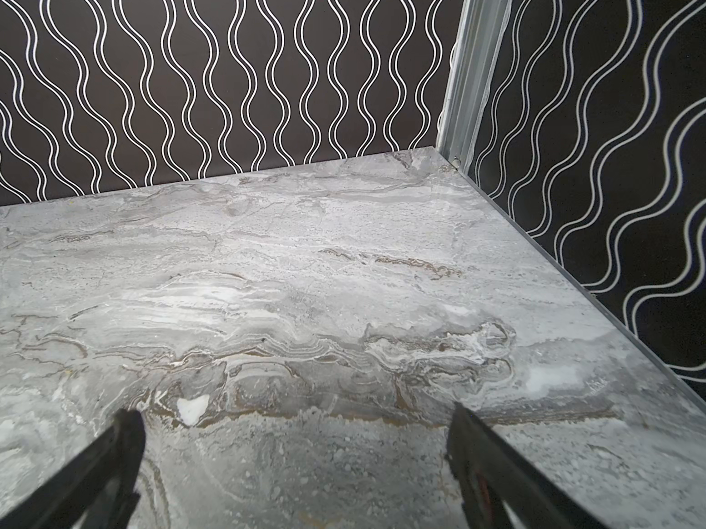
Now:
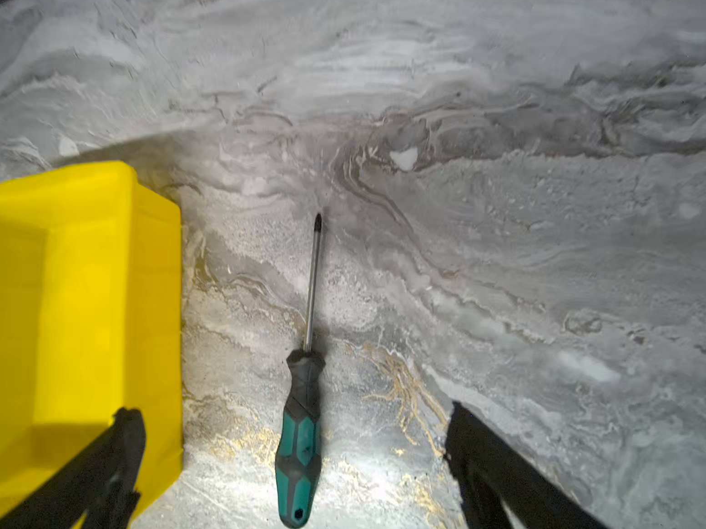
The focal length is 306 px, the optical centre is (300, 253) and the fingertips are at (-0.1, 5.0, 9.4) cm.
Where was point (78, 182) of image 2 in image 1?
out of view
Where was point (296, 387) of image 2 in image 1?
out of view
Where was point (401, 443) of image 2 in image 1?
out of view
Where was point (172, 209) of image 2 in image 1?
out of view
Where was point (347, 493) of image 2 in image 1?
out of view
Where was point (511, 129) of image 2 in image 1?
[310, 381]
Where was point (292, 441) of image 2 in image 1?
out of view
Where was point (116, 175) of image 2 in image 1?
out of view
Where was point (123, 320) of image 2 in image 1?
out of view
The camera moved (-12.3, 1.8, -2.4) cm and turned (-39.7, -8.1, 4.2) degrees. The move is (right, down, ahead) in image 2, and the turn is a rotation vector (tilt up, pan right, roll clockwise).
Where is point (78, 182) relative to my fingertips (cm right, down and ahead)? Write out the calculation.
In image 1: out of view, so can't triangulate
Estimated depth: about 23.2 cm
Right of the camera: about -16.8 cm
Down from the camera: about -5.1 cm
Offset = (right, down, depth) - fingertips = (-16.8, -5.1, 23.2) - (-0.1, 5.0, 9.4) = (-16.7, -10.1, 13.8) cm
Would the fingertips close on that exact spot? no
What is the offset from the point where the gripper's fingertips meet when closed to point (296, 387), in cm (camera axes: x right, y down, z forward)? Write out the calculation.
In image 1: out of view, so can't triangulate
Estimated depth: about 22.1 cm
Right of the camera: about -0.2 cm
Down from the camera: about 9.1 cm
Offset = (right, down, depth) - fingertips = (-0.2, 9.1, 22.1) - (-0.1, 5.0, 9.4) = (-0.1, 4.1, 12.7) cm
Would the fingertips close on that exact spot? no
